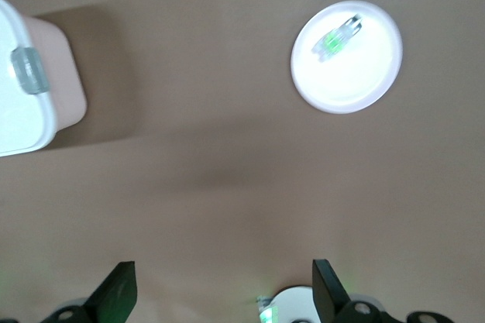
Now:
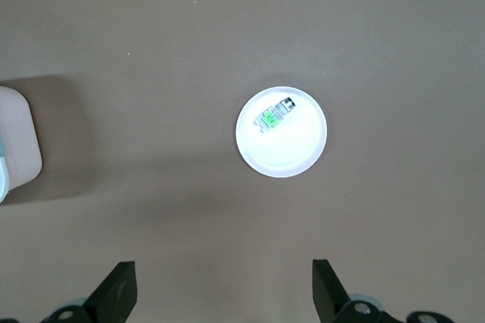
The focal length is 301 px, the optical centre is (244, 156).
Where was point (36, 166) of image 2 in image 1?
[82, 106]
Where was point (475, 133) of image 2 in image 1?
out of view
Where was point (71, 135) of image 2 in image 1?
[113, 73]
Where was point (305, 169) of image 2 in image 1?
[372, 102]
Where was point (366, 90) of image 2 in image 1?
[455, 0]
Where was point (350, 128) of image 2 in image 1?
[430, 52]
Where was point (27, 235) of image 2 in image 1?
[79, 177]
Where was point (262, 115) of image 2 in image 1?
[322, 39]
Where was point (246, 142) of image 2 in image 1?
[303, 73]
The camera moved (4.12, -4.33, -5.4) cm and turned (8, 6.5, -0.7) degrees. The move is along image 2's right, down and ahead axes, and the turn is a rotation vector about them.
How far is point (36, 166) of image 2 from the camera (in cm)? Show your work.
In image 1: (82, 106)
Lens distortion: small
Without the rotation = (82, 106) rotated by (-8, -6.5, 0.7) degrees = (38, 144)
Parallax in y = 144 − 166 = -22 px
Pixels from centre = 144 − 156 = -12 px
Depth = (focal length × move down − pixels from centre × move ahead) / parallax = (301 × (-4.33) − (-12) × (-5.4)) / (-22) = (-1303.33 − 64.8) / (-22) = -1368.13 / (-22) = 62.2 cm
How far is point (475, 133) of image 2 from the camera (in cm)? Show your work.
In image 1: out of view, so can't triangulate
Depth by eye ≈ 61.9 cm
